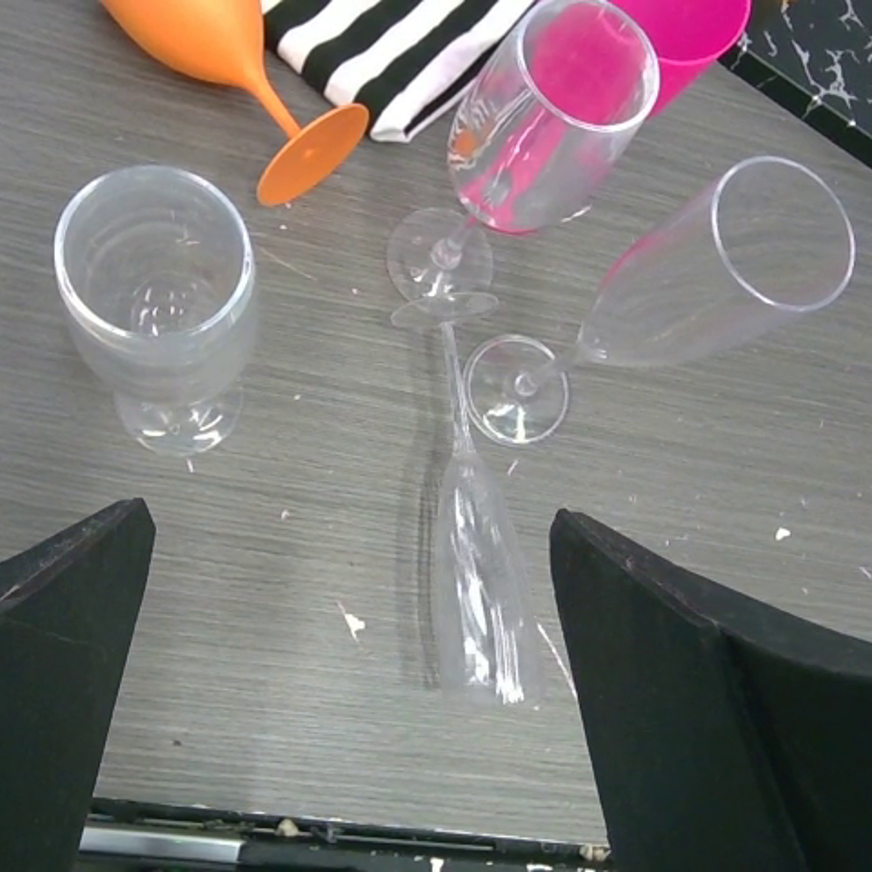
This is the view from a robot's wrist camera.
- Fingertips: closer than 600 mm to the pink cup located at (689, 31)?
- Yes.
- Fingertips: closer than 200 mm to the striped cloth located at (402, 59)?
- No.
